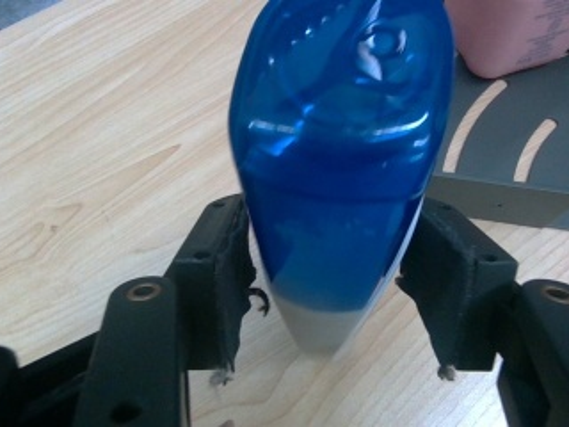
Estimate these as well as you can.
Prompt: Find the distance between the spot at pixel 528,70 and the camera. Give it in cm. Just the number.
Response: 25.2

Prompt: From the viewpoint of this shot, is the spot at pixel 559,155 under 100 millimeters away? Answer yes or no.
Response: no

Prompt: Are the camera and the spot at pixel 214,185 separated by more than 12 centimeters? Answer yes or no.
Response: yes

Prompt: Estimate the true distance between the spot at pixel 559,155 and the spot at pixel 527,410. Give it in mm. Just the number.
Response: 214

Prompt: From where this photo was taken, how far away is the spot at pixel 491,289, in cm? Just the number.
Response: 7.5

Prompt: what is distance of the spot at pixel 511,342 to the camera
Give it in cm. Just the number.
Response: 7.1

